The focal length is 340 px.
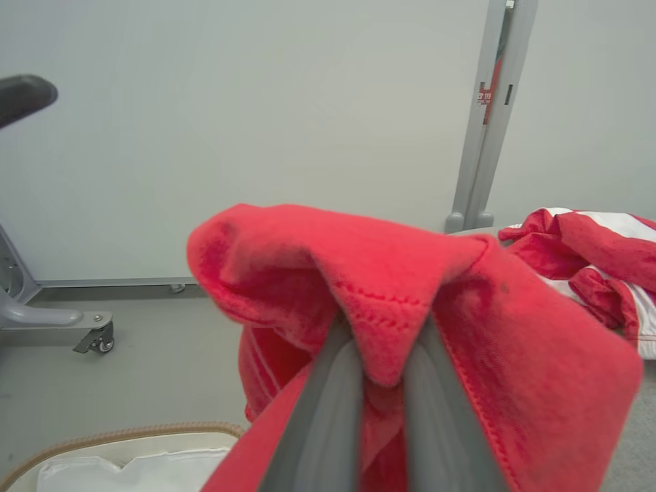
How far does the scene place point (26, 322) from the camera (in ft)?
2.26

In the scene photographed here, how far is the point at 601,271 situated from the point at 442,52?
1.501 ft

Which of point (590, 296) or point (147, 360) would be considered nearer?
point (590, 296)

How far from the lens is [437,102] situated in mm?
588

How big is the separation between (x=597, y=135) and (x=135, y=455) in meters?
0.93

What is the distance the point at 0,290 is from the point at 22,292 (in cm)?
11.6

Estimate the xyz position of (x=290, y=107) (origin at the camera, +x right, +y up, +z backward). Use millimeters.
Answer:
(-66, 244, -600)

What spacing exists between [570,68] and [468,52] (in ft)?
0.64

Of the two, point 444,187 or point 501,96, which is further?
point 444,187

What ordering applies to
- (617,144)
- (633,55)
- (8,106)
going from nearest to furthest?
(8,106) → (633,55) → (617,144)

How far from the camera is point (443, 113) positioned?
0.60 metres

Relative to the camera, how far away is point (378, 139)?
2.053ft

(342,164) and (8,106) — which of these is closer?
(8,106)

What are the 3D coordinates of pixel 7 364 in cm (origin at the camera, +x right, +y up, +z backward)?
(-63.7, -23.6, -71.3)

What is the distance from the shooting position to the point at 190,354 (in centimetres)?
71.3

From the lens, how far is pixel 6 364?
713 millimetres

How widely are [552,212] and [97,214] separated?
0.80m

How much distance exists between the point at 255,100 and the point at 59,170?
39.4 centimetres

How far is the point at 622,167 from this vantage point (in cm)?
62.8

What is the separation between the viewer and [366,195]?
27.06 inches

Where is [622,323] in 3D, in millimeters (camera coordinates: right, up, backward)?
(239, -64, -242)

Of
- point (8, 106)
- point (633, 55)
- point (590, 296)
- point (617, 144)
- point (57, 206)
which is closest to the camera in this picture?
point (8, 106)

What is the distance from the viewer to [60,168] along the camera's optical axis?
0.66 metres
